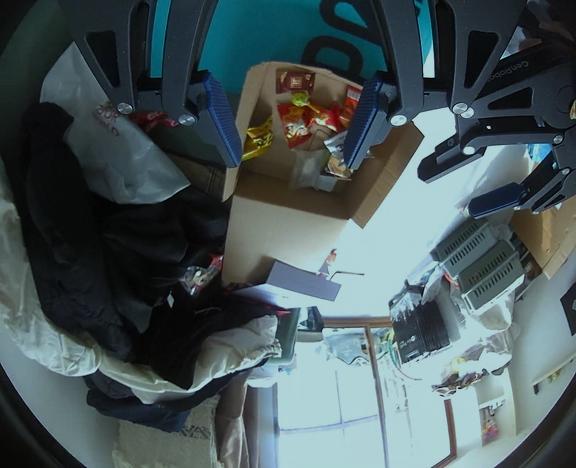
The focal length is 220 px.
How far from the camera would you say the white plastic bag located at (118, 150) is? 29 cm from the camera.
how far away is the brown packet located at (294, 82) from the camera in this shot 32 cm.
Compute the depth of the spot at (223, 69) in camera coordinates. Roughly 30 cm.
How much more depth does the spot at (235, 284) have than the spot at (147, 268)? Around 29 cm deeper.
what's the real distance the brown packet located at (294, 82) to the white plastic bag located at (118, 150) They're about 33 cm apart.
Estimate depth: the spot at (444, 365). It's roughly 142 cm from the lens.
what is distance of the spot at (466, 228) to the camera It's about 113 cm away.
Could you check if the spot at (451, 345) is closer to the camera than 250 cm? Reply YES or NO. YES
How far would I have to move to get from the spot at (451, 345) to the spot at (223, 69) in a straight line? The distance is about 203 cm.
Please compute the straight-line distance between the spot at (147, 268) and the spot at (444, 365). 243 cm or so.
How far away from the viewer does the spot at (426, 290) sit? 143 cm, roughly.
